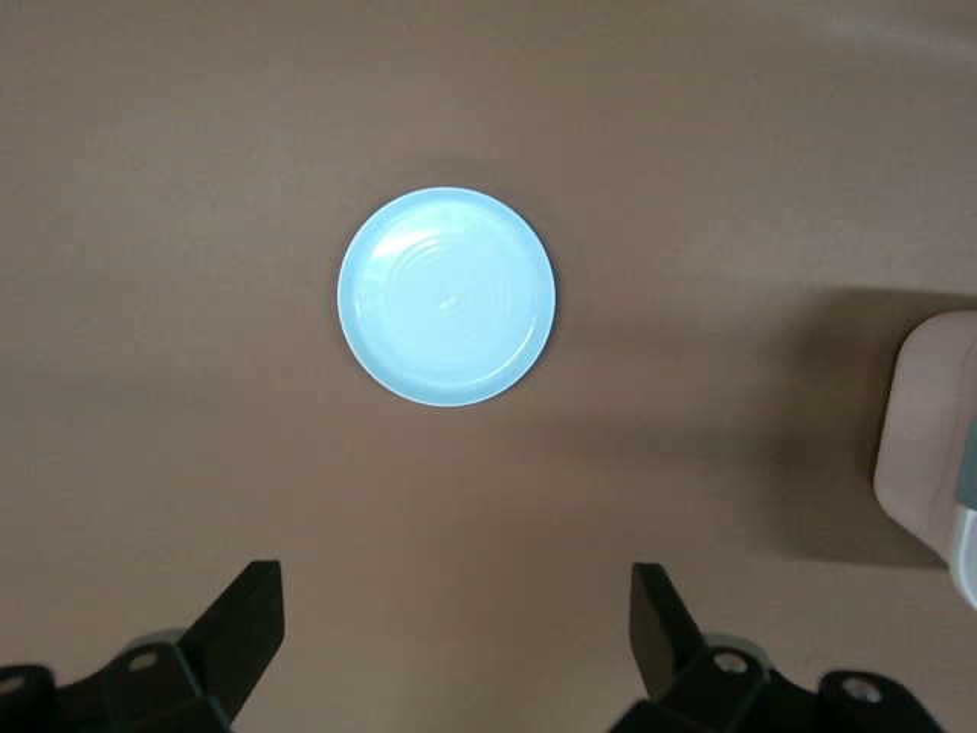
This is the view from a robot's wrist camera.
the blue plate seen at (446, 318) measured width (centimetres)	18.7
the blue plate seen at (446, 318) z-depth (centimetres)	52.2
